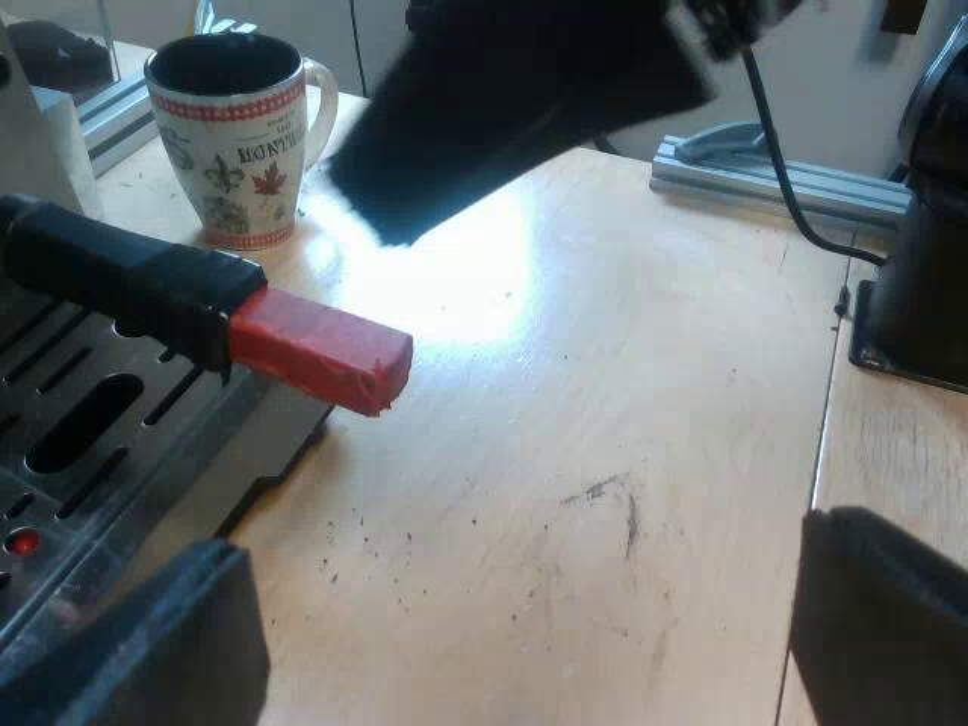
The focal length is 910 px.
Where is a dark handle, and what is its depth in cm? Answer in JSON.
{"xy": [114, 273], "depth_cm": 25.0}
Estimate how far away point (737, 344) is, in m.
0.494
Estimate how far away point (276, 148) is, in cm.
49.4
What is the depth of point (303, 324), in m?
0.245
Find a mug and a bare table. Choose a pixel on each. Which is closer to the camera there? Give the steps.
Mug: pixel (235, 136), depth ≈ 47.4 cm
Bare table: pixel (605, 454), depth ≈ 42.5 cm
Compare the depths: 42.5 < 47.4
Answer: bare table
